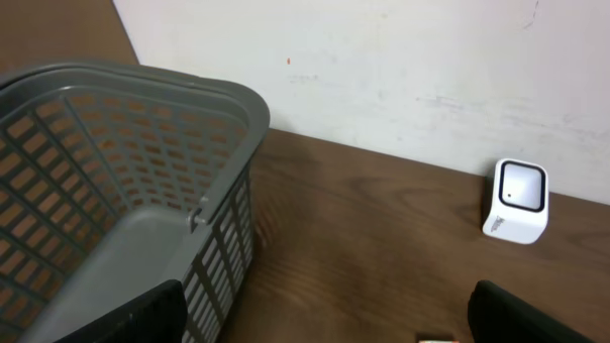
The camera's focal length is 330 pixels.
**What's the range from the camera to the grey basket located at <131, 140>?**
447 mm.

**How far must I translate sideways so my jaws align with the grey basket located at <131, 140>?**
Left: 266 mm.

